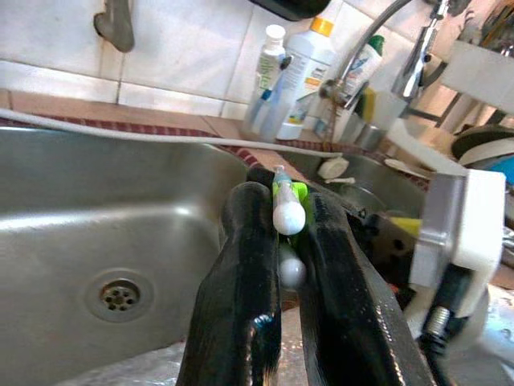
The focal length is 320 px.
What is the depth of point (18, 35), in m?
0.384
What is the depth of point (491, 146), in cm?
75.4
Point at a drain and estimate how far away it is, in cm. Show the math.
Location: (118, 295)
Opposite edges: (85, 295), (152, 295)
Size in the image = 152 - 85 = 67 px
Physical size ≈ 8.0 cm
Depth = focal length * physical size / size in the image = 320 * 8.0 / 67 = 38.2 cm
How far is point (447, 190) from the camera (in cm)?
12.5
